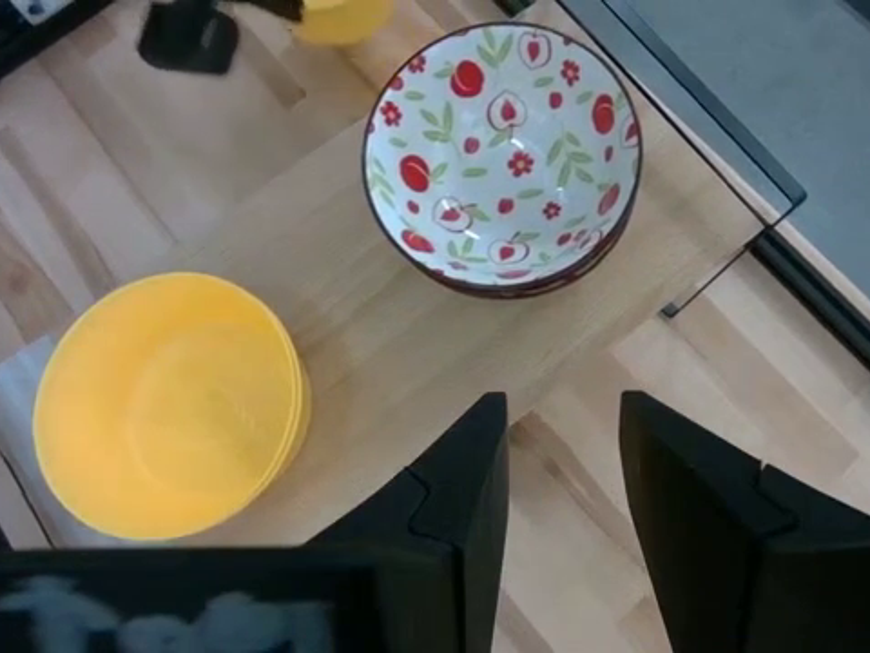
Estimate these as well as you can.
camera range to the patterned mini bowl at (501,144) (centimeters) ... 30
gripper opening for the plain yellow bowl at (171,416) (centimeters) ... 12
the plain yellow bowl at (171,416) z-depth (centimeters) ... 29
